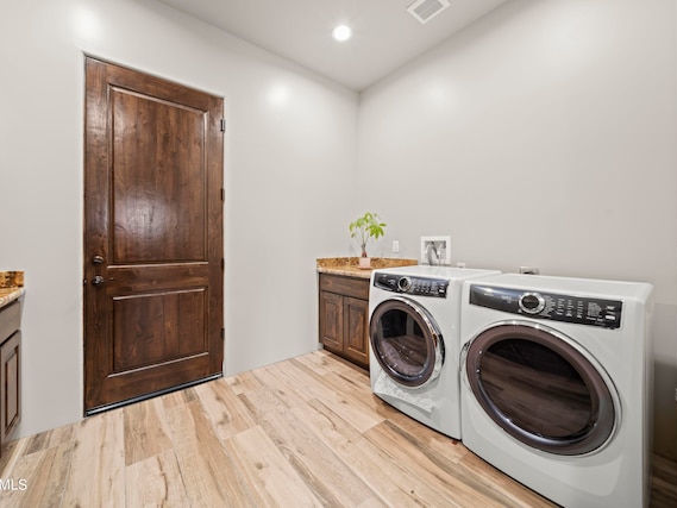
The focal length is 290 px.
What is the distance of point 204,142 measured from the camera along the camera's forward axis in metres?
2.19

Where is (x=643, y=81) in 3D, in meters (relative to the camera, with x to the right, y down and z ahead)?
(1.61, -0.92, 1.66)

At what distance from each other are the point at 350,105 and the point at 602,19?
2026mm

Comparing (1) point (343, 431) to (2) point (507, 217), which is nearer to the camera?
(1) point (343, 431)

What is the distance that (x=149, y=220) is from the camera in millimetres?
1954

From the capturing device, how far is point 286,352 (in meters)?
2.69

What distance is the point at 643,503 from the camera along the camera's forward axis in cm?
113

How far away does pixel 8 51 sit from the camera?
4.90 feet

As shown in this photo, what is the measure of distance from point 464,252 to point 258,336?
6.06ft

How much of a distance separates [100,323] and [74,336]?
141 mm

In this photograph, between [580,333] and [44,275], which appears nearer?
[580,333]

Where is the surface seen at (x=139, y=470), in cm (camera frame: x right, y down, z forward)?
(-97, 105, 137)

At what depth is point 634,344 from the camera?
1.12 m

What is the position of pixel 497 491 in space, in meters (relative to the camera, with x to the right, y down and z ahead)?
(0.70, 1.06, 1.36)

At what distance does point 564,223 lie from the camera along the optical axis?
75.2 inches

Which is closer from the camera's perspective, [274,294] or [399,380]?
[399,380]

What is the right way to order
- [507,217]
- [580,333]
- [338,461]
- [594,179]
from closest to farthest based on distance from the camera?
[580,333] < [338,461] < [594,179] < [507,217]

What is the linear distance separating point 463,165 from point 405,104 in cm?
91

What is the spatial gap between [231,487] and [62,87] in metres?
2.37

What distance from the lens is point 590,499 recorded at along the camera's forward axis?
3.96 feet

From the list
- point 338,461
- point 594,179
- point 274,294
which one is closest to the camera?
point 338,461

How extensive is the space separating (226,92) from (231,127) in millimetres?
277

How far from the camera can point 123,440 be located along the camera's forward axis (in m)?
1.56
